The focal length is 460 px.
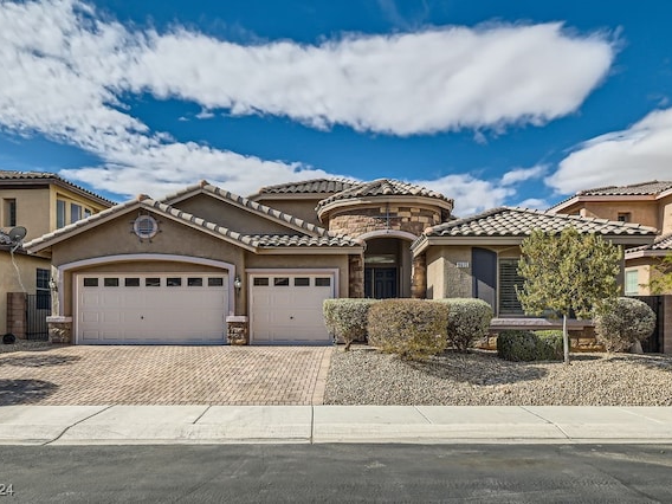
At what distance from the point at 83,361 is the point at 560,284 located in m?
12.3

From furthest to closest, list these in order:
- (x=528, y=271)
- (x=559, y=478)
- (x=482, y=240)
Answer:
(x=482, y=240), (x=528, y=271), (x=559, y=478)

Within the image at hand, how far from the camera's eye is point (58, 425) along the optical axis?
7.50 m

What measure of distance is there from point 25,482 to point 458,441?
5.79 metres

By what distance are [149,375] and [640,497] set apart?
31.4 feet

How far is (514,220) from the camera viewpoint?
15.3m

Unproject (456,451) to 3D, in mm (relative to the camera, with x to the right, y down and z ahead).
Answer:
(1702, 2830, 6608)

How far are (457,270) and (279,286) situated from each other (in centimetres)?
572

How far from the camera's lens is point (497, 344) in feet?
40.8

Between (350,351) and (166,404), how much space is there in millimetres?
5234

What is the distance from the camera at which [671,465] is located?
612cm

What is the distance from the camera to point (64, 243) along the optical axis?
1512 centimetres

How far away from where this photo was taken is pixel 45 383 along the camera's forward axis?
32.7 feet

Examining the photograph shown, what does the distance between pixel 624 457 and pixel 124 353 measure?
12.0 metres

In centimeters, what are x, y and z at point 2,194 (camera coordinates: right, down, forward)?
(-1533, -264, 2095)

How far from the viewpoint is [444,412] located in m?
8.46

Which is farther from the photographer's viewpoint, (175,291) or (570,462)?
(175,291)

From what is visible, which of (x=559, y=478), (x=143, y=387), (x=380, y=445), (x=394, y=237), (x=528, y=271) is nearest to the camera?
(x=559, y=478)

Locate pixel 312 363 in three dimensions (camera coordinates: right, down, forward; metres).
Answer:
(-0.59, 2.84, 11.75)

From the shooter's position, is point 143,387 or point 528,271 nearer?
point 143,387

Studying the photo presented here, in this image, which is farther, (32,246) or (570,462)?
(32,246)

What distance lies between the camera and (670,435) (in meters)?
7.34

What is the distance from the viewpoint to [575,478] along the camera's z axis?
5611 millimetres
